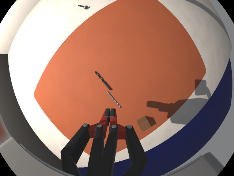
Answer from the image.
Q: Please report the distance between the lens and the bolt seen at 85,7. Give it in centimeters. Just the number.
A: 16.1
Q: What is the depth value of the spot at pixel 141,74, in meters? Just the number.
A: 0.210
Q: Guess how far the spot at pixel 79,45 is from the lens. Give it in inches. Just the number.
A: 7.8
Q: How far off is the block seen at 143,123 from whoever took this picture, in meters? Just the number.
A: 0.205
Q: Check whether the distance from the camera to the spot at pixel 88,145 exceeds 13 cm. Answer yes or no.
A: yes
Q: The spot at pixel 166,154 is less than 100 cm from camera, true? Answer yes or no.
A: no
